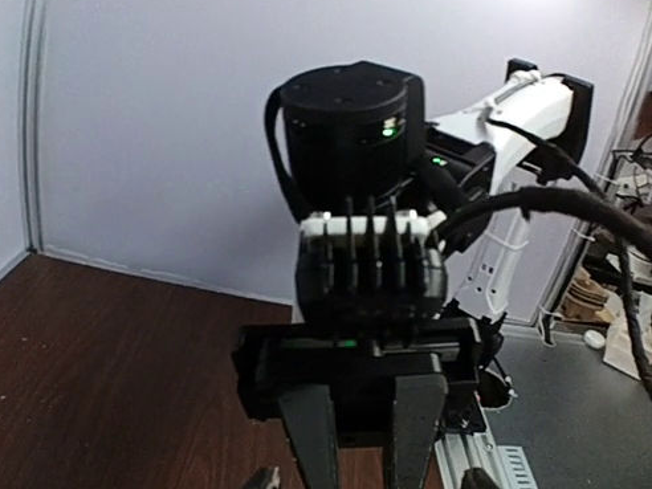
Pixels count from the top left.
Operator: How much distance separates the camera from point (86, 380)?
Robot: Point (86, 380) sits about 19.4 inches away.
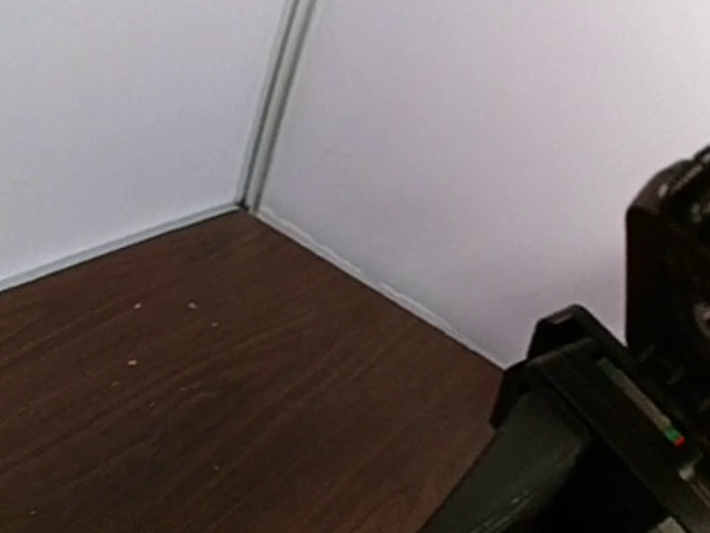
Operator: How much distance separates the camera from point (129, 442)?
Robot: Point (129, 442) sits about 17.3 inches away.
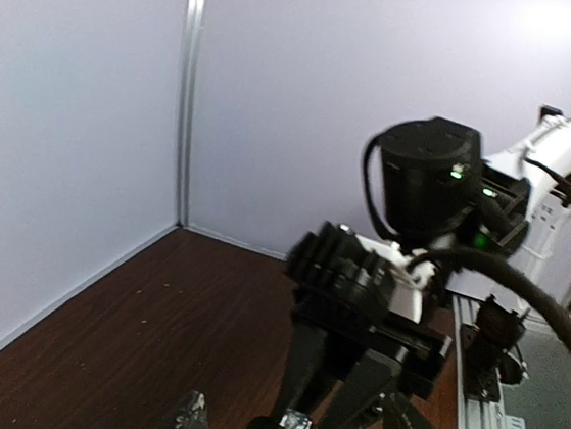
Operator: How much distance separates the camera from point (382, 24)?
Robot: Point (382, 24) sits about 23.3 inches away.
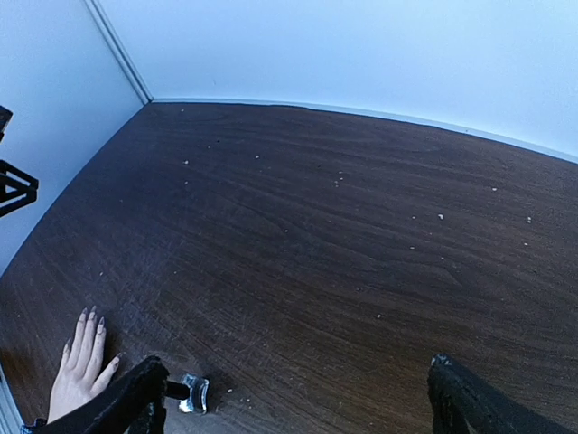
Operator: How much distance separates the camera from point (498, 271)?
Robot: Point (498, 271) sits about 10.4 inches away.
